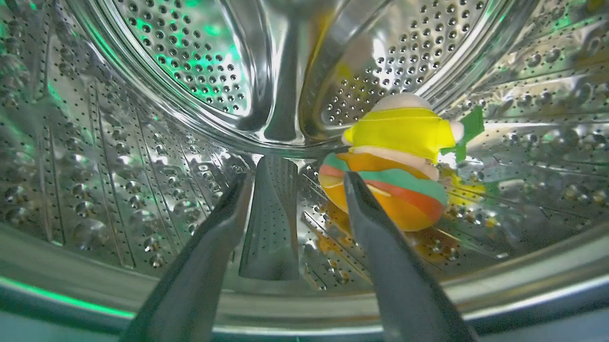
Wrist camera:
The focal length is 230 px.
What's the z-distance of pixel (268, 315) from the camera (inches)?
5.1 inches.
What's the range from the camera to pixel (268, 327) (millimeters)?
126 millimeters from the camera.
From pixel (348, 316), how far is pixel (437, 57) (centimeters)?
35.2 centimeters
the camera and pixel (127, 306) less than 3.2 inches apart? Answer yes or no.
No.
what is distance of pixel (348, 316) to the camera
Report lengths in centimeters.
Estimated at 13.1 centimeters.
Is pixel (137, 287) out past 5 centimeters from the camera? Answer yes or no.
Yes.
